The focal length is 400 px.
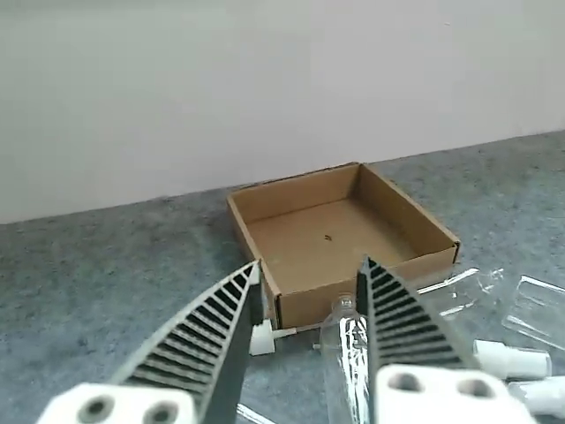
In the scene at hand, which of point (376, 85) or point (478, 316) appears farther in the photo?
point (376, 85)

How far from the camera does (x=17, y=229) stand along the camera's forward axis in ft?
1.41

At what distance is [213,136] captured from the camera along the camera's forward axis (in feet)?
1.50

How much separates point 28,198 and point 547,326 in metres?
0.51

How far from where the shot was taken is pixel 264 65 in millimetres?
432

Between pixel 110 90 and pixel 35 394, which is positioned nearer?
pixel 35 394

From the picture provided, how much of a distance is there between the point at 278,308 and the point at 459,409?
218 millimetres

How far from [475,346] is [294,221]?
0.20 metres

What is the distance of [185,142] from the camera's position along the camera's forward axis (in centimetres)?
45.3

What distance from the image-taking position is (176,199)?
46.7cm

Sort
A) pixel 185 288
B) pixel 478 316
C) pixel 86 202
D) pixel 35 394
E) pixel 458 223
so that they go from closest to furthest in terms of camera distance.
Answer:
pixel 35 394 → pixel 478 316 → pixel 185 288 → pixel 458 223 → pixel 86 202

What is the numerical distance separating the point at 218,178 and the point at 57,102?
183mm

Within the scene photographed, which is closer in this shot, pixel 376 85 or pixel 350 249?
pixel 350 249

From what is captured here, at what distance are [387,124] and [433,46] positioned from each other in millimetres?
100

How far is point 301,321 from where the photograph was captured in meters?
0.29

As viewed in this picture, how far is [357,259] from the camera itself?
0.36 metres

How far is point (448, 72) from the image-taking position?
48.5 cm

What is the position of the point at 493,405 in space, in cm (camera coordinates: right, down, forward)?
(3.7, 3.4, 7.0)

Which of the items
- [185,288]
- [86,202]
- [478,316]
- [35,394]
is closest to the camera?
[35,394]

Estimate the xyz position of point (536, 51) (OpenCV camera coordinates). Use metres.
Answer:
(0.317, -0.201, 0.498)

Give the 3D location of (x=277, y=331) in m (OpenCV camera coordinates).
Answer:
(-0.004, 0.085, 0.286)

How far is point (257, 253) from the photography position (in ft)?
1.03
